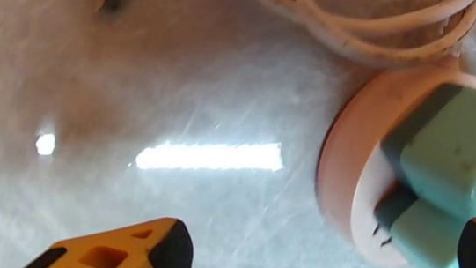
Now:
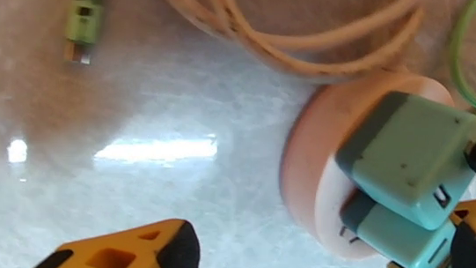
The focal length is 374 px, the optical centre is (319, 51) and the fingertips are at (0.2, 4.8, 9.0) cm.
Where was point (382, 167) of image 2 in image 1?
[434, 153]
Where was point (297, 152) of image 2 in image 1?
[341, 138]
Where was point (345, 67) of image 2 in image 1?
[402, 53]
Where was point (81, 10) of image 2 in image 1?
out of view
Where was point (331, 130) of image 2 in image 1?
[380, 115]
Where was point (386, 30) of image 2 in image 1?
[442, 24]
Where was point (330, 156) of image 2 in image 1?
[377, 142]
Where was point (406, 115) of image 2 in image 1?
[460, 103]
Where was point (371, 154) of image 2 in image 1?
[422, 140]
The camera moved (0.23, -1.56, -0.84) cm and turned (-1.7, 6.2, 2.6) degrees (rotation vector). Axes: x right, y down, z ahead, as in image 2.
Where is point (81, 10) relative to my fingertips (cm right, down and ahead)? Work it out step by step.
Same point in image 1: out of view, so can't triangulate
Estimated depth ≈ 10.0 cm
Right of the camera ≈ -7.7 cm
Down from the camera ≈ -1.3 cm
From the fingertips = (right, down, depth) − fingertips = (-7.7, -1.3, 10.0) − (0.2, 4.8, 9.0) = (-7.9, -6.1, 1.0) cm
Between the fingers? no
